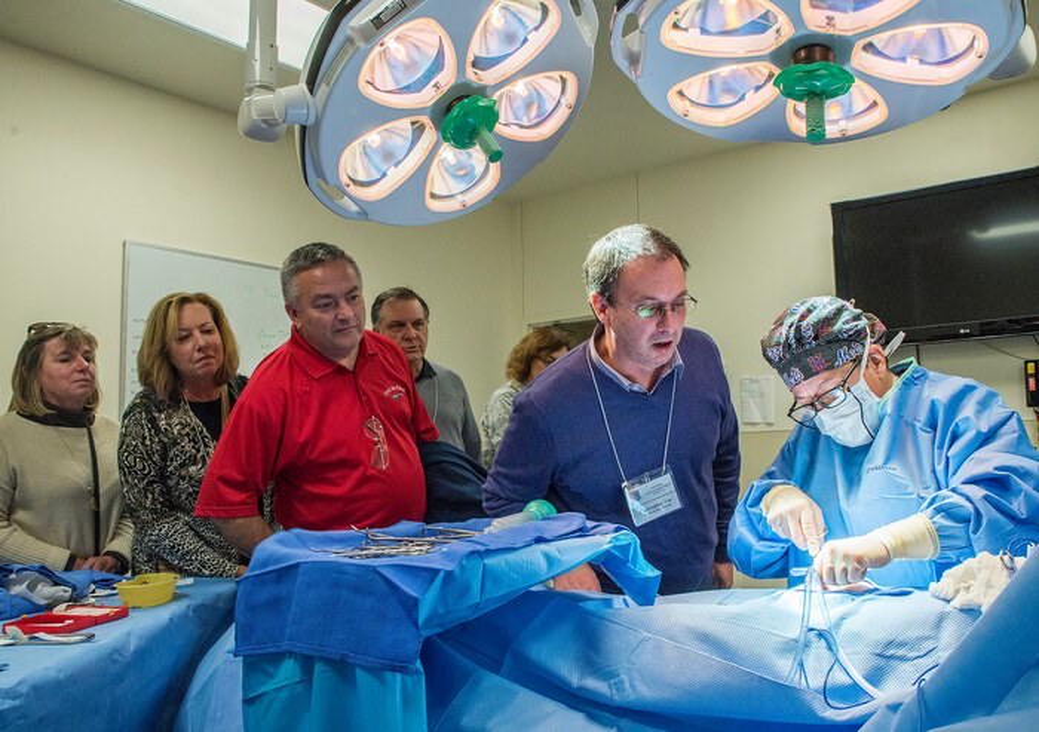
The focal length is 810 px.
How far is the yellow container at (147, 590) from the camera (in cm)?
157.3
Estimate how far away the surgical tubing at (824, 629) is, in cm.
93.8
